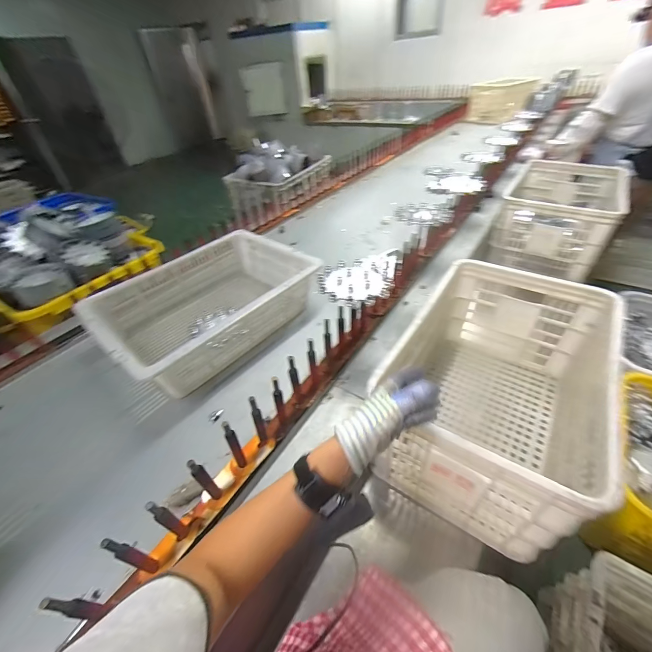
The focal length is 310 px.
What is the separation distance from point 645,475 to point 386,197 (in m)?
1.341

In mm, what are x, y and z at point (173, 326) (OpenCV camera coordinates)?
(-432, 0, 879)

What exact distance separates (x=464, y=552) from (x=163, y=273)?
985mm

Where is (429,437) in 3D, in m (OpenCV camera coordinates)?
(0.162, 0.173, 0.484)

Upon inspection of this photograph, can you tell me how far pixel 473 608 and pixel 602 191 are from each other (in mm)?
1565

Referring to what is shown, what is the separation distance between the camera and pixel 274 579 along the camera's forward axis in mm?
550

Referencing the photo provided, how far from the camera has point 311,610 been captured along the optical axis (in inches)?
21.31

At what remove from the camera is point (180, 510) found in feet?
1.647

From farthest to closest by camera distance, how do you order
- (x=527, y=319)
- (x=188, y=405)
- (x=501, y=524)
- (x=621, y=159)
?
(x=621, y=159), (x=527, y=319), (x=188, y=405), (x=501, y=524)

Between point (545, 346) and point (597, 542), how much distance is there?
27.20 inches

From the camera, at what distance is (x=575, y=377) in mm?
750

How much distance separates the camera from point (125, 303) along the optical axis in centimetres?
83.1

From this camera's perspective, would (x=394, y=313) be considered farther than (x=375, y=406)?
Yes

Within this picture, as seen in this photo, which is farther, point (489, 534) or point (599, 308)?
point (599, 308)

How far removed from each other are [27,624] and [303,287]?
0.718 m

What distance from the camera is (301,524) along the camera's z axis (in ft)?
1.173

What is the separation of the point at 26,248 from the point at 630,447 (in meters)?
2.386

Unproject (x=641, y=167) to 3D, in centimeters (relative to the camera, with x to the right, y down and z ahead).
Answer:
(144.1, -72.4, 140.5)

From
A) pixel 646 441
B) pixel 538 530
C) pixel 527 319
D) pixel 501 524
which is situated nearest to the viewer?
pixel 538 530

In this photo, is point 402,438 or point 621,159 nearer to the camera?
point 402,438

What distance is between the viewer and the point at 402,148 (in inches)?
74.53

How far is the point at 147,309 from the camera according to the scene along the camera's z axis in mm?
871

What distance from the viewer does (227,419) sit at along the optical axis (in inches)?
24.68
